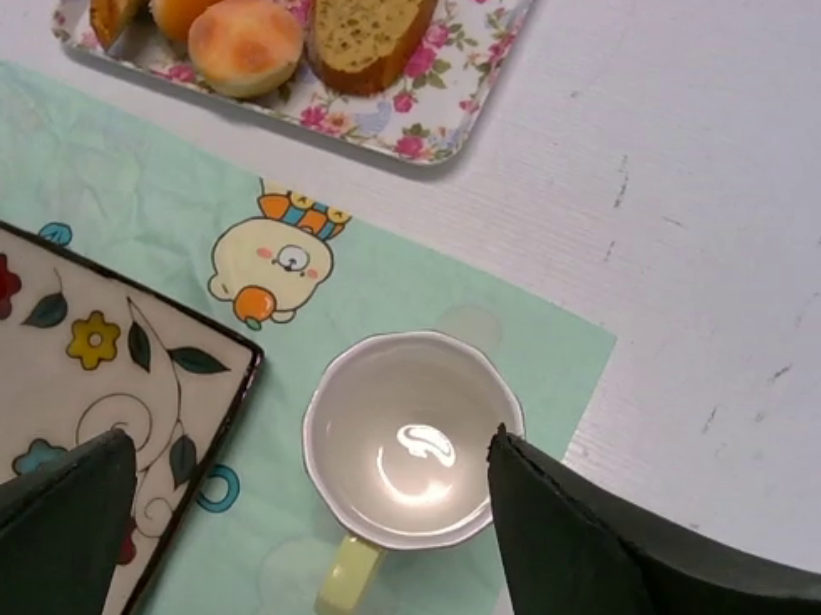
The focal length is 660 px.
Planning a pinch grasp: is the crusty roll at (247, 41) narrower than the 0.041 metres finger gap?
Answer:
no
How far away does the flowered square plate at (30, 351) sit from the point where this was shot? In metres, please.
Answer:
Roughly 0.388 metres.
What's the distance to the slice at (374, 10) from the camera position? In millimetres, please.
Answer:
Approximately 388 millimetres.
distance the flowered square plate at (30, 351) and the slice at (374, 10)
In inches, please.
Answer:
Approximately 11.3 inches.
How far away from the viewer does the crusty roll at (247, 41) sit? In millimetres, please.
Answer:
The crusty roll at (247, 41) sits about 373 millimetres away.
